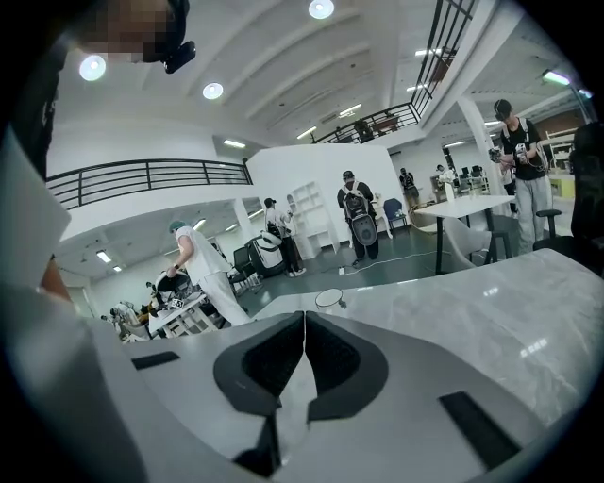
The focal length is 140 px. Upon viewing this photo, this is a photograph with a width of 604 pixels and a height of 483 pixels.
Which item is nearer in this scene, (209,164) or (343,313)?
(343,313)

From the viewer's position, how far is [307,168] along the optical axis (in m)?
3.696

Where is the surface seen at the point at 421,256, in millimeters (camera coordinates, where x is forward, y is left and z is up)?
(1823, -1779, -200)

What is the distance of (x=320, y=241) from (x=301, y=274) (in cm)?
153.3

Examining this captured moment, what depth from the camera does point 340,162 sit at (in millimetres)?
3352

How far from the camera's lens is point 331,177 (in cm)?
353.7

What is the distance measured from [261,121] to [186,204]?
5560mm

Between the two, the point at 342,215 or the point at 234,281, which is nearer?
the point at 234,281

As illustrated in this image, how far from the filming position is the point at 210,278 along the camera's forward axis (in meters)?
1.282

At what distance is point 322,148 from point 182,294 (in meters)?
4.149

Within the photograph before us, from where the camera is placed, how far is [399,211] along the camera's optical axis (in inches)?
116.69

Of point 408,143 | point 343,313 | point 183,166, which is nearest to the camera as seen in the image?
point 343,313

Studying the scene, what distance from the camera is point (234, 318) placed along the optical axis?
4.373 ft

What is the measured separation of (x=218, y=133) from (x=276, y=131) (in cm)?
371.7

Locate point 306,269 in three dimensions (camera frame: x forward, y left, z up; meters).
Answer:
(3.304, -0.040, -0.618)

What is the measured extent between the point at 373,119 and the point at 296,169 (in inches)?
138.59

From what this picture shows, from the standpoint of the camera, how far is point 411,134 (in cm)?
341.9

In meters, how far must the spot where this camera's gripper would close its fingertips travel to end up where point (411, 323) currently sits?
0.348

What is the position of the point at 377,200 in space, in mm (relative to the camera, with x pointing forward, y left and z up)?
(3218, -1777, 1045)

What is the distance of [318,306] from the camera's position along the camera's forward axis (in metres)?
0.360

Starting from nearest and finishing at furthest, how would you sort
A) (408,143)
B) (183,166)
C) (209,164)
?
(183,166)
(209,164)
(408,143)

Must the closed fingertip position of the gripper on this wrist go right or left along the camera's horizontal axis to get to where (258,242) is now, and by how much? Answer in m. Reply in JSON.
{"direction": "left", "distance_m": 1.175}

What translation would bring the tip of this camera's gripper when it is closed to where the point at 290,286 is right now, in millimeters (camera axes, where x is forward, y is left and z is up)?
(2607, 273, -793)

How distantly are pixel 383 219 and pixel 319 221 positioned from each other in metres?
1.705

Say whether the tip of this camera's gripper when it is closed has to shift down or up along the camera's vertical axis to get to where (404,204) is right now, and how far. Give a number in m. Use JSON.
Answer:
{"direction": "up", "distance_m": 1.002}

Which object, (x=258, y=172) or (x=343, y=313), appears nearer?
(x=343, y=313)

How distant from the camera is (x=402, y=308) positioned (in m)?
0.335
